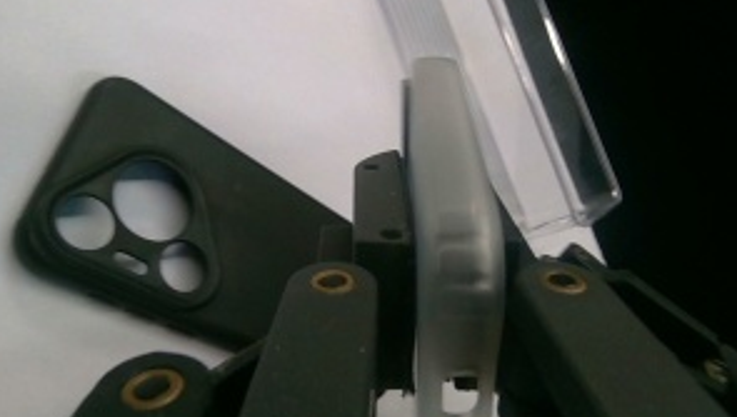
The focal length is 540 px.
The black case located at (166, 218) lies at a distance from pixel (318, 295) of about fourteen centimetres.
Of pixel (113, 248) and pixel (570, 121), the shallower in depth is pixel (113, 248).
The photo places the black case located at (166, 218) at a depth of nineteen centimetres.
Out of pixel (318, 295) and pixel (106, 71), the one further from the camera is pixel (106, 71).
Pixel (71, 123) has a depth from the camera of eighteen centimetres.
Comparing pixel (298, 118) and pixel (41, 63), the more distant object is pixel (298, 118).
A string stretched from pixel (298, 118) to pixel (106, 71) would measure ten centimetres.
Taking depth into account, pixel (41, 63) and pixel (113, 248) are seven centimetres apart.
